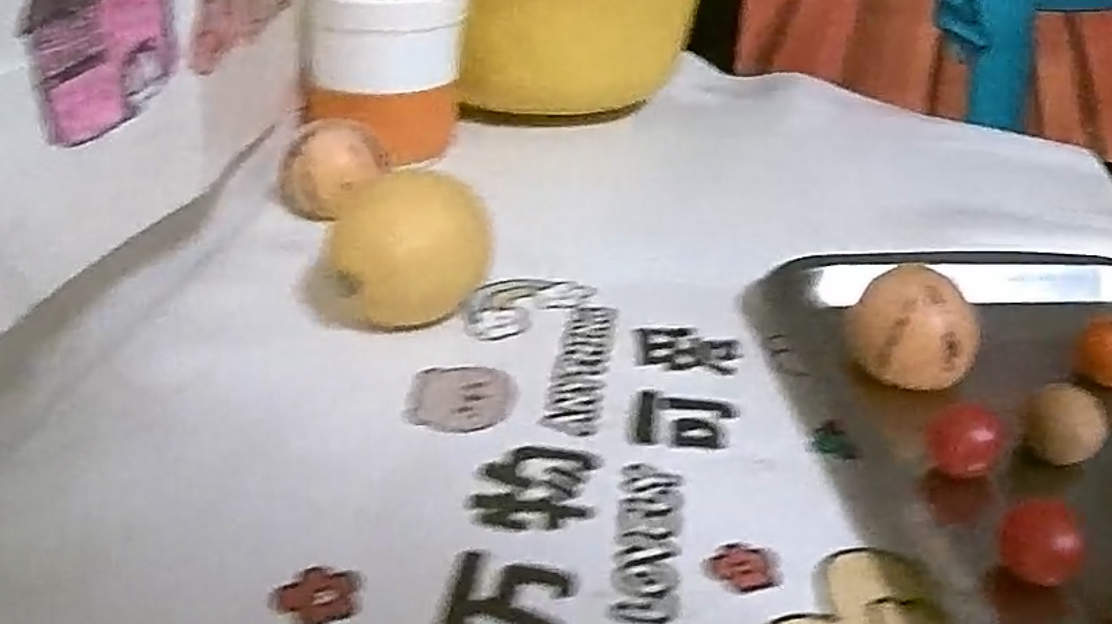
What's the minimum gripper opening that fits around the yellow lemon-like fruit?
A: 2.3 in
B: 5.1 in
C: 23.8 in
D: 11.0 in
A
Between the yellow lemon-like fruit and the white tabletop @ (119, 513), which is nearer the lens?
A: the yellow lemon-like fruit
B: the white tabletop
B
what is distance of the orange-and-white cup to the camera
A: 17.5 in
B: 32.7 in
A
